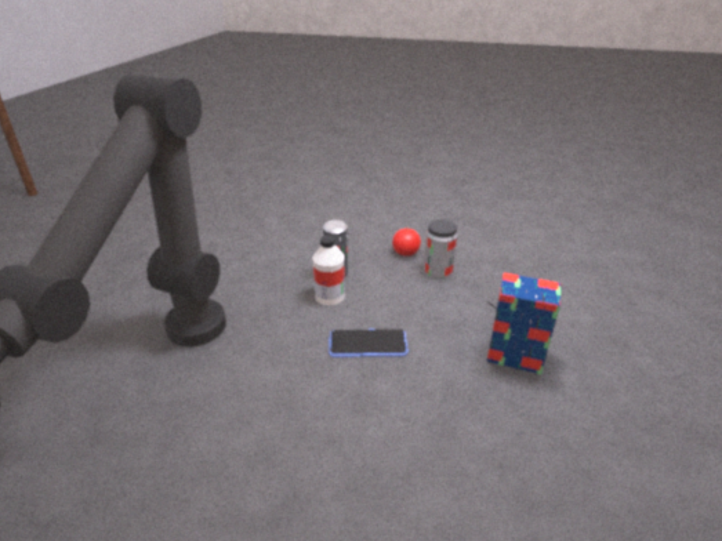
distance camera to the spot at (x=529, y=327) (mm): 877
Euclidean distance the phone seen at (x=367, y=342) to the bottle seen at (x=329, y=272) (mm): 168
3D dist the spot at (x=407, y=254) to the box seen at (x=523, y=322) (mm): 409
front-most of the box seen at (x=523, y=322), the jar seen at (x=441, y=249): box
3D distance between the spot at (x=218, y=111) and the jar seen at (x=441, y=249) (mm): 1547
the bottle seen at (x=329, y=272) distance to camera (mm): 1038
